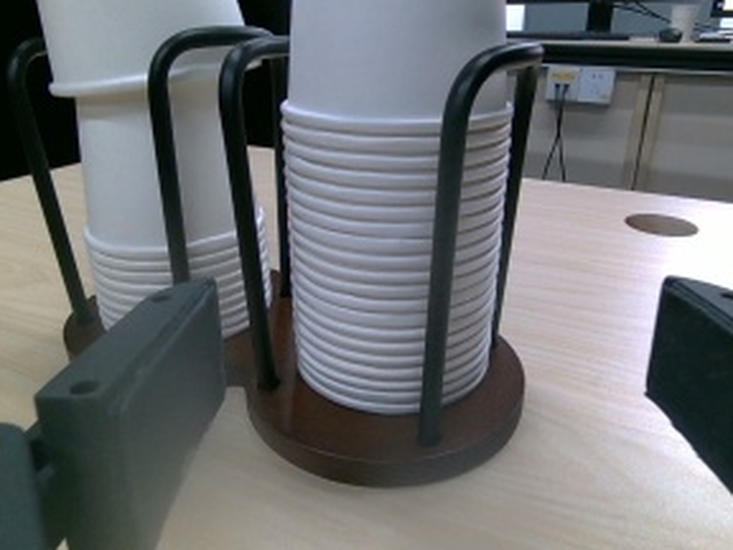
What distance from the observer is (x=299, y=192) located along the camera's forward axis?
172mm

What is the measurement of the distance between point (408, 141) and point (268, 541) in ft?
0.39

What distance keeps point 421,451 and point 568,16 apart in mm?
2454

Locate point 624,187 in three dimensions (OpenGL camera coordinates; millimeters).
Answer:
(710, 241, -1486)

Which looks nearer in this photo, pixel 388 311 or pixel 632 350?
pixel 388 311

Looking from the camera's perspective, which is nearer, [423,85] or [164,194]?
[423,85]

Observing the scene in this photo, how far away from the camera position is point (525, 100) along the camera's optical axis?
18.0 centimetres

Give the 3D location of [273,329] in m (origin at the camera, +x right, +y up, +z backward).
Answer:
(-0.040, -0.024, -0.242)

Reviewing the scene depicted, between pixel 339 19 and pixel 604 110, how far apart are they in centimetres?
149.7

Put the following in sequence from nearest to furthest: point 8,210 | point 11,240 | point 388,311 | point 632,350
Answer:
1. point 388,311
2. point 632,350
3. point 11,240
4. point 8,210

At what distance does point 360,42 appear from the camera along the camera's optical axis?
14.4 centimetres

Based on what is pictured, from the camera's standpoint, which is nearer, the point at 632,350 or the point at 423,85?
the point at 423,85

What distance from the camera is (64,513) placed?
0.07m

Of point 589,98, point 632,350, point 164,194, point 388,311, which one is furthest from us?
point 589,98

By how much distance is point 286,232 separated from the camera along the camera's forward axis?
0.842ft

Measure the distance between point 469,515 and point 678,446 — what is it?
8.1cm

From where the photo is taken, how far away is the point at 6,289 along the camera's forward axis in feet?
1.02

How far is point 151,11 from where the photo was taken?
0.19 metres

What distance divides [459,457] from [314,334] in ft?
0.20

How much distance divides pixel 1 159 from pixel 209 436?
846mm

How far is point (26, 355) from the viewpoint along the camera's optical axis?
0.25 metres

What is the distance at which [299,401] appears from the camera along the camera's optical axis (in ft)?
0.64

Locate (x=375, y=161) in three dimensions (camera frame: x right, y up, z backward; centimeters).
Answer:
(0.3, 3.1, -15.2)
